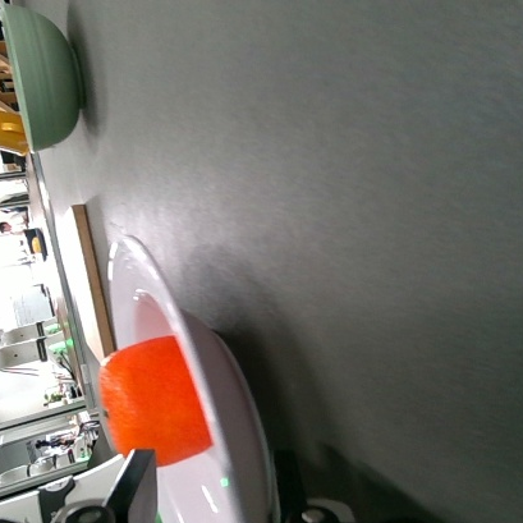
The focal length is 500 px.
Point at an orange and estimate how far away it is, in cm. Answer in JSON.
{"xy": [154, 403], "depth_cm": 23.4}
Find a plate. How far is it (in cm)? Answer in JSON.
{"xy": [248, 441], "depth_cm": 16.4}
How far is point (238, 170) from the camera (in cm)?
18.8
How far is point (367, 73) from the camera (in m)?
0.113
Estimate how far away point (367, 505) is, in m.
0.152
